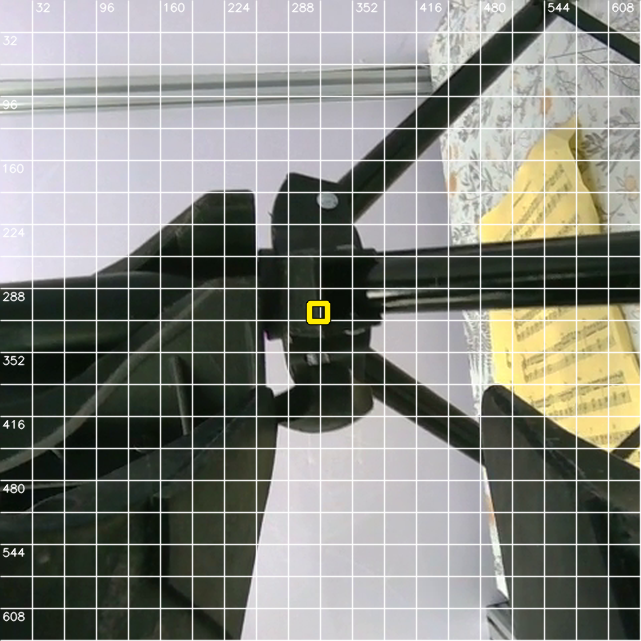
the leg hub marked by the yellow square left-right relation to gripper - left
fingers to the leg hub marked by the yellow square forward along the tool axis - 0.5 cm
